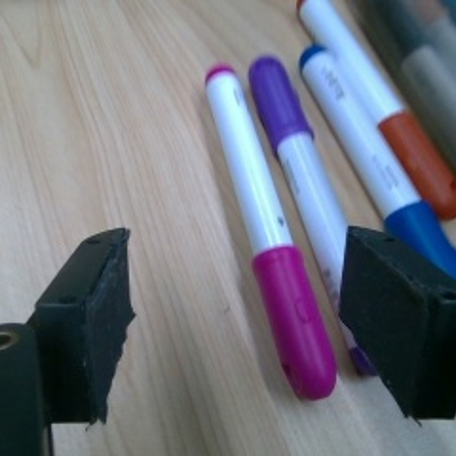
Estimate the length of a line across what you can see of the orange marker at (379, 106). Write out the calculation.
True size ≈ 1.5 cm
Opposite edges: (369, 114), (396, 95)
Apparent size = √((396 - 369)² + (114 - 95)²) = 33 px
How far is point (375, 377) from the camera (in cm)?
13.5
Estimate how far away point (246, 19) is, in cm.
21.2
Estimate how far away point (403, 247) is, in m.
0.08
